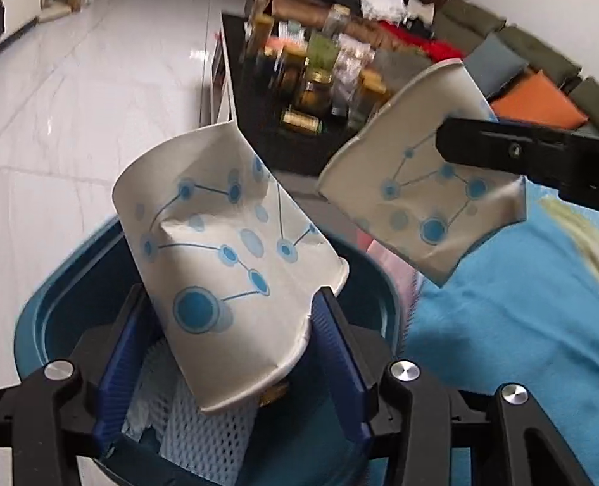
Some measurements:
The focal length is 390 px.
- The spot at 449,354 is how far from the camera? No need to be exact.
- It's about 176 mm away.
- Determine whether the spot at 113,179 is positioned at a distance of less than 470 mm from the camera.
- No.
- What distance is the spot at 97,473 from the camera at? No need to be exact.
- The spot at 97,473 sits about 578 mm away.
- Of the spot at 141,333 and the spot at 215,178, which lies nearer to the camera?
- I'd say the spot at 141,333.
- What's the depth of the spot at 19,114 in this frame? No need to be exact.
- Around 1182 mm.
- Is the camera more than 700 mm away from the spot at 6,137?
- Yes.
